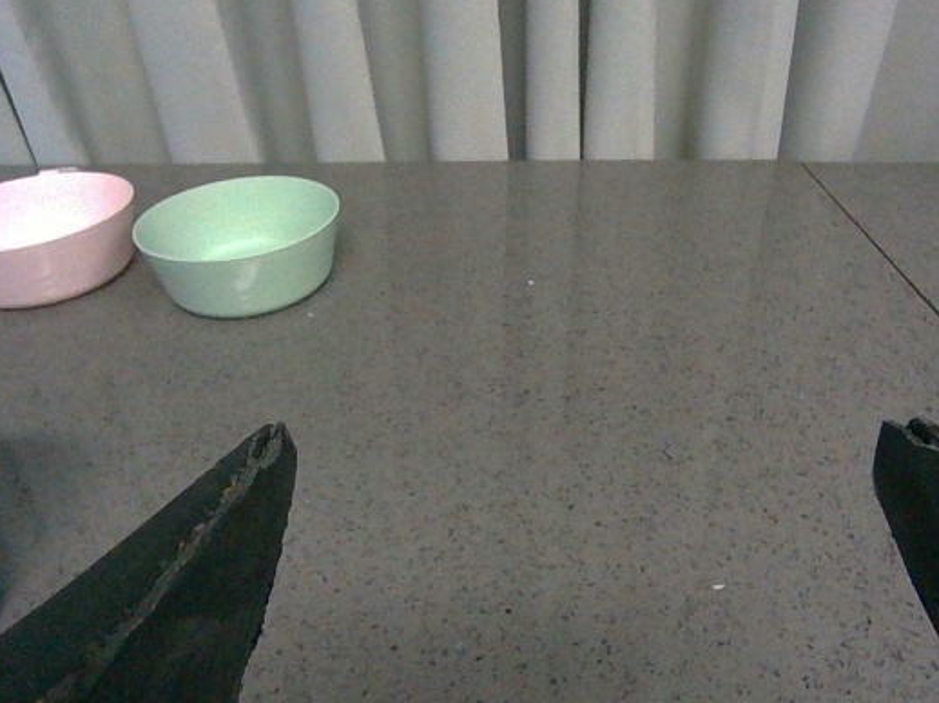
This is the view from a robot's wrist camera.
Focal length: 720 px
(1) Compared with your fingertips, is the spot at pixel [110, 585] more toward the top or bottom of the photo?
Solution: bottom
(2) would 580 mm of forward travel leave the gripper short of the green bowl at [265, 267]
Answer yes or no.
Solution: no
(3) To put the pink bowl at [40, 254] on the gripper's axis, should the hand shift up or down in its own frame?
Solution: down
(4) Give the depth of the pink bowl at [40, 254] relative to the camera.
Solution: 401 mm
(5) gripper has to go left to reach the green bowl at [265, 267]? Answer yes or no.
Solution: yes
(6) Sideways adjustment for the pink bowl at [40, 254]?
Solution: left: 270 mm
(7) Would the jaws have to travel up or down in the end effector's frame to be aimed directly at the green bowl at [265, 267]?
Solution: down
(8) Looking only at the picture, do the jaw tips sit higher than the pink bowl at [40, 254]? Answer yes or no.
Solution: no
